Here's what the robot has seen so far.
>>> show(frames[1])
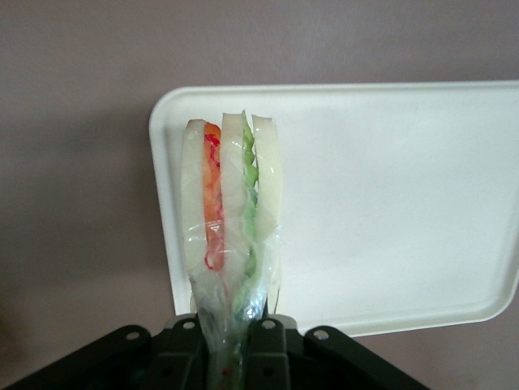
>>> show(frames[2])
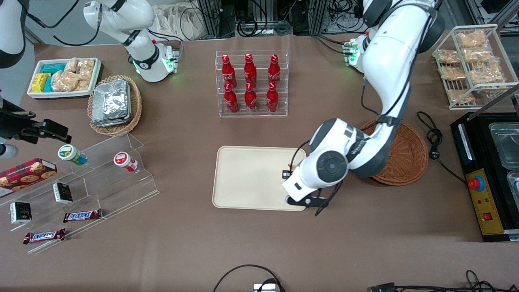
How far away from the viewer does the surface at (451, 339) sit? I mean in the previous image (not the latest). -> around 394 mm
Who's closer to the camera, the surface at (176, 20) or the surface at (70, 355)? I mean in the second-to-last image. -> the surface at (70, 355)
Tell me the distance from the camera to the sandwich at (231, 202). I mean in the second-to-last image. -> around 135 mm
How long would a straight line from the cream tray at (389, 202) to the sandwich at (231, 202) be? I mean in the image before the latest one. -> around 233 mm
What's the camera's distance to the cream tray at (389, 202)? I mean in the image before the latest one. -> around 319 mm
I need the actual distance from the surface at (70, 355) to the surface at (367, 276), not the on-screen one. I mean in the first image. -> around 305 mm
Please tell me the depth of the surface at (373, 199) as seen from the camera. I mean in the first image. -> around 315 mm
